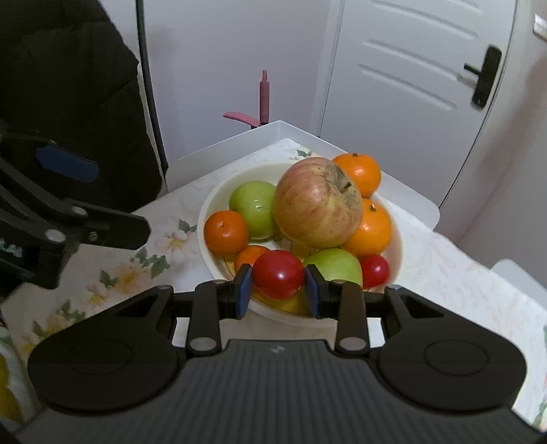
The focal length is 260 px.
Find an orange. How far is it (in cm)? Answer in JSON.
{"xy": [359, 167], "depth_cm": 24.1}
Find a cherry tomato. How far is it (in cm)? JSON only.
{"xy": [278, 272], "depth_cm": 13.0}
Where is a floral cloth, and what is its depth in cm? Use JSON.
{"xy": [99, 278], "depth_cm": 19.3}
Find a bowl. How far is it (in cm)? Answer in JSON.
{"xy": [291, 312], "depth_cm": 17.9}
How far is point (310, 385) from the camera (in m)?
0.043
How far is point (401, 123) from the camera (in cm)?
101.6
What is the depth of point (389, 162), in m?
1.162
